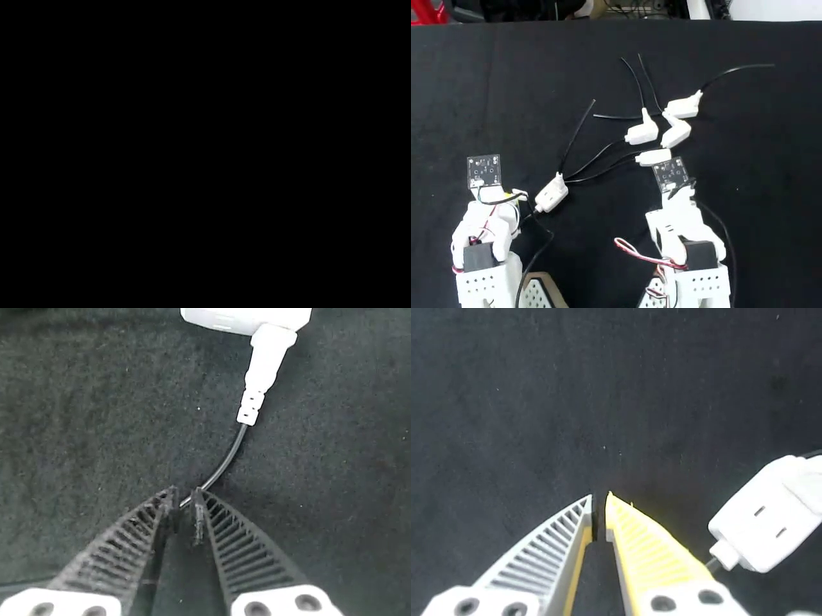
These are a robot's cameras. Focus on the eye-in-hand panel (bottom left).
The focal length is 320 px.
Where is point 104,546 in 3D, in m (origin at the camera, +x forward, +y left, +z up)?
(0.094, 0.029, -0.025)

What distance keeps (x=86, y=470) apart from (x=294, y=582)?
3.49 inches

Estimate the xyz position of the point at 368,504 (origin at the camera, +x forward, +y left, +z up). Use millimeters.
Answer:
(140, -70, -18)

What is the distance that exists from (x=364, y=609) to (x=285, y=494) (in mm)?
58

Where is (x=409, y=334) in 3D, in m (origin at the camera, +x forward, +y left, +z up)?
(0.145, -0.092, 0.058)

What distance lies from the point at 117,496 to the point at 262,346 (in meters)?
0.080

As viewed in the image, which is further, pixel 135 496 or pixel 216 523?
pixel 135 496

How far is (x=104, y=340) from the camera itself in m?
0.133

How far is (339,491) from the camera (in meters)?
0.139

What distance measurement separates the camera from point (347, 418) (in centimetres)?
14.0

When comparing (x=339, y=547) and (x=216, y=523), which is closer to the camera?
(x=216, y=523)

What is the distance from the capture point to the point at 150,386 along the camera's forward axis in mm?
133

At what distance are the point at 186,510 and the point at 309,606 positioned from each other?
0.207ft

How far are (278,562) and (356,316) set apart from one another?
11.7 cm

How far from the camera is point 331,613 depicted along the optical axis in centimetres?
7.4

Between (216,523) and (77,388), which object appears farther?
(77,388)

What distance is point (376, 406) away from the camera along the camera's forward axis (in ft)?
0.465

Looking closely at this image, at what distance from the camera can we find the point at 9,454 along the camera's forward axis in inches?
5.02

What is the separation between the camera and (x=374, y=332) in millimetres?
143

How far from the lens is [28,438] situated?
0.128m

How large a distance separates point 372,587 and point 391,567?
12 mm
